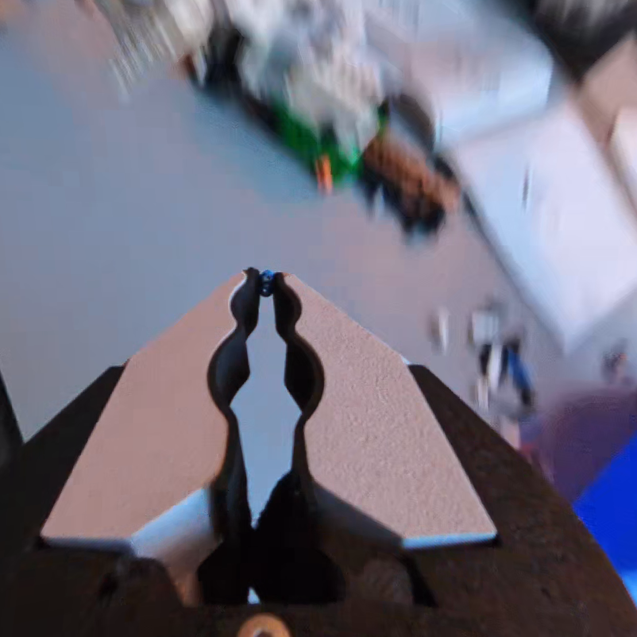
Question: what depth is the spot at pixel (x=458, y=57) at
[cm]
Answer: 42.8 cm

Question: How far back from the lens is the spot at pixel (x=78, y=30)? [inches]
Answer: 11.4 in

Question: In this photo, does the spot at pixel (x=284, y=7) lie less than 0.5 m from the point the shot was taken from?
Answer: Yes

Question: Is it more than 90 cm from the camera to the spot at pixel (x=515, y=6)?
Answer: No

